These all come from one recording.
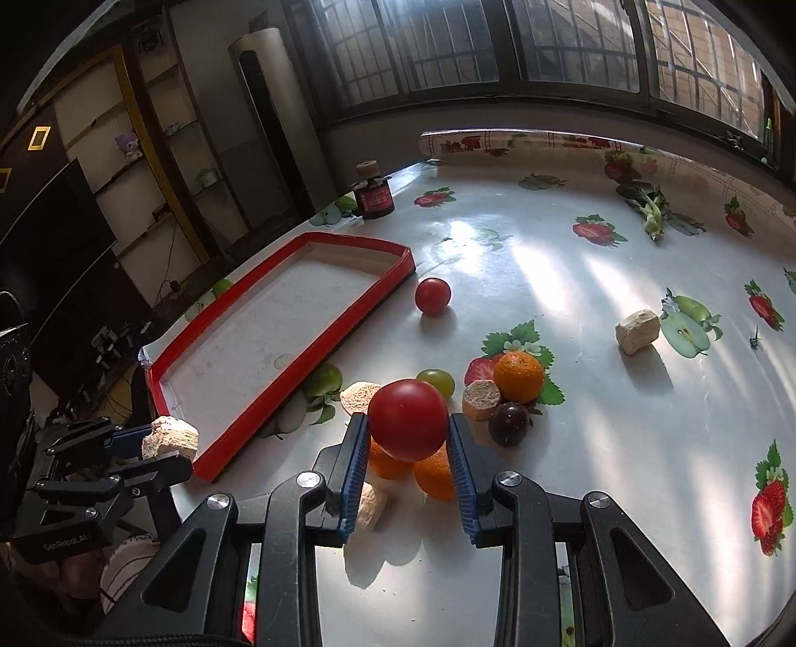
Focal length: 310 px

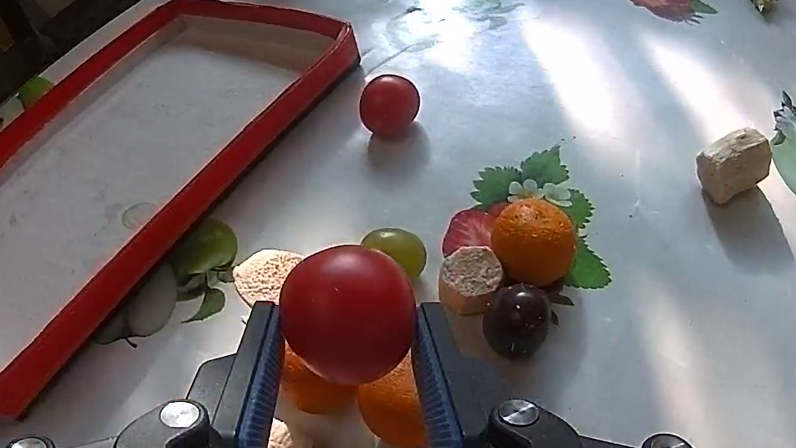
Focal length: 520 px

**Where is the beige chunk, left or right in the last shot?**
right

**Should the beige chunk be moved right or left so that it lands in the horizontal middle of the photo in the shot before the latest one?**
left

